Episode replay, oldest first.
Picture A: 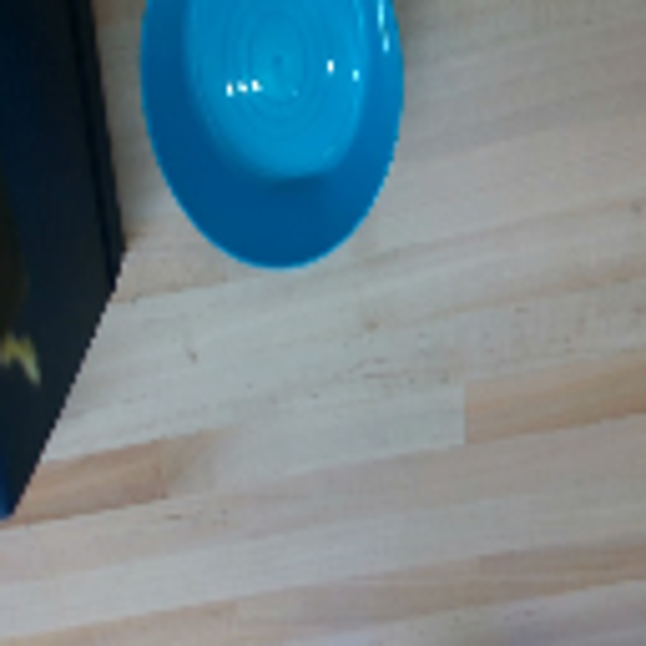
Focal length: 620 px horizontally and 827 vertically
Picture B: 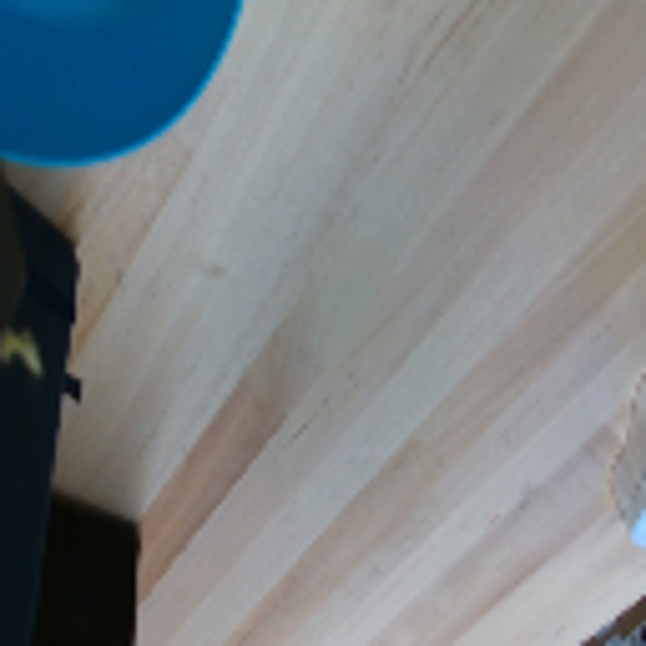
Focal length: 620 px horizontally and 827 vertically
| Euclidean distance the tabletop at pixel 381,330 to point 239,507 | 11.3cm |
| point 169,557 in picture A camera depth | 41.5cm |
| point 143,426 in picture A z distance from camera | 38.3cm |
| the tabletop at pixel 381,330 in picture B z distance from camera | 29.4cm |
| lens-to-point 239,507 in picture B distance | 34.1cm |
